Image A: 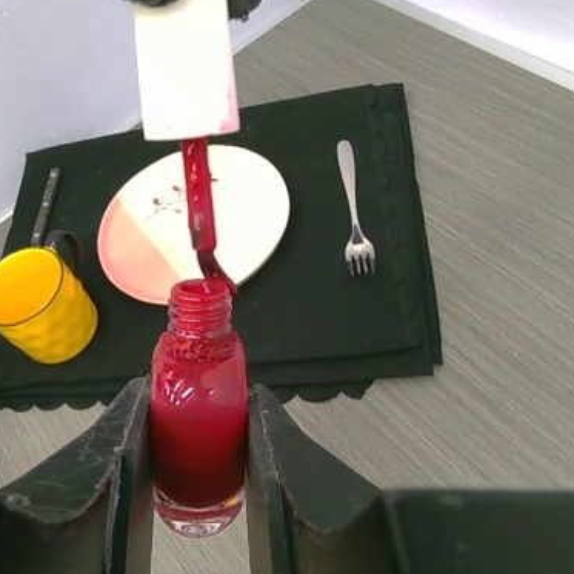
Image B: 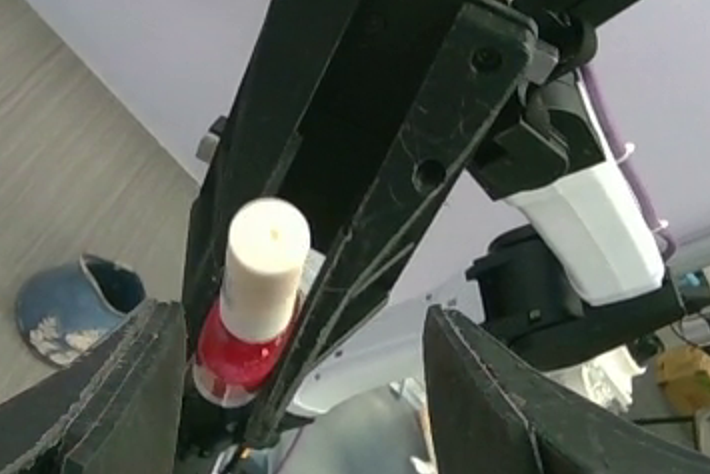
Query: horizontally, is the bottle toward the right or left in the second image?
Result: left
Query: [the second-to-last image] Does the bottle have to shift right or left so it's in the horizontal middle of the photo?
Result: right
